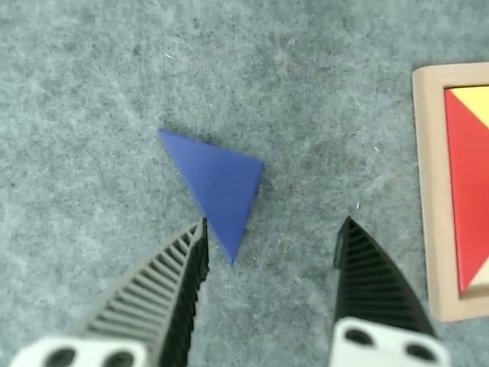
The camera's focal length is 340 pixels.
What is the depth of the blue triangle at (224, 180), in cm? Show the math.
Physical size ~ 3.3 cm
Edge pixels: (195, 197), (261, 160)
Size in the image = sqrt((261 - 195)**2 + (197 - 160)**2) = 76 px
Distance from the camera = focal length * physical size / size in the image = 340 * 3.3 / 76 = 14.8 cm
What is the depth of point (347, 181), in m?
0.167
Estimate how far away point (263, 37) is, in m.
0.162
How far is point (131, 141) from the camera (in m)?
0.155
